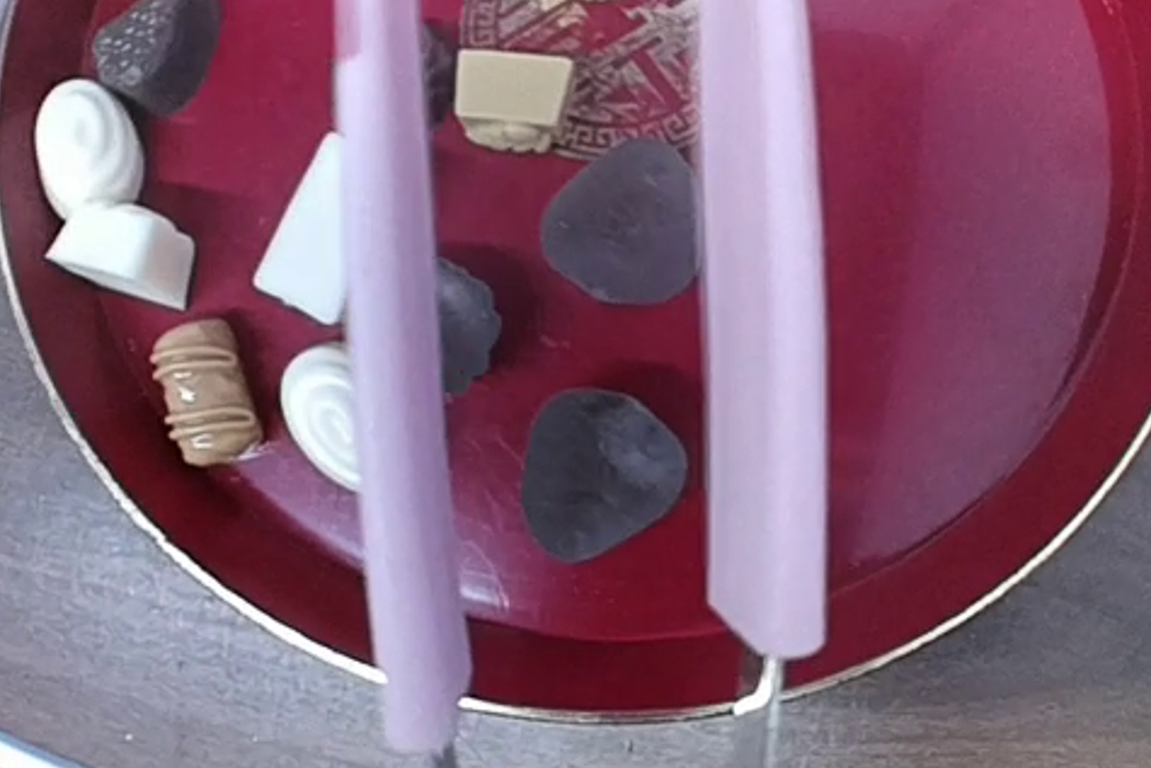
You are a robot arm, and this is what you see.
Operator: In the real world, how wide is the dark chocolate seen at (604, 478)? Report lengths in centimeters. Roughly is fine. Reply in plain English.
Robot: A grasp on the dark chocolate seen at (604, 478) requires a jaw opening of about 3 cm.
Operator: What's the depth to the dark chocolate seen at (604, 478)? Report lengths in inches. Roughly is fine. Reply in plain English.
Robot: From where the picture was taken, the dark chocolate seen at (604, 478) is about 6 in away.
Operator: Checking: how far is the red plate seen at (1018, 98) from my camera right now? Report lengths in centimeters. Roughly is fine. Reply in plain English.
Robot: The red plate seen at (1018, 98) is at a depth of 18 cm.
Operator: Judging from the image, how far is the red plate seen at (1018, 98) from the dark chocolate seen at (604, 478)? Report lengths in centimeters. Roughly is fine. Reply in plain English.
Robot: The red plate seen at (1018, 98) and the dark chocolate seen at (604, 478) sit about 14 cm from each other.
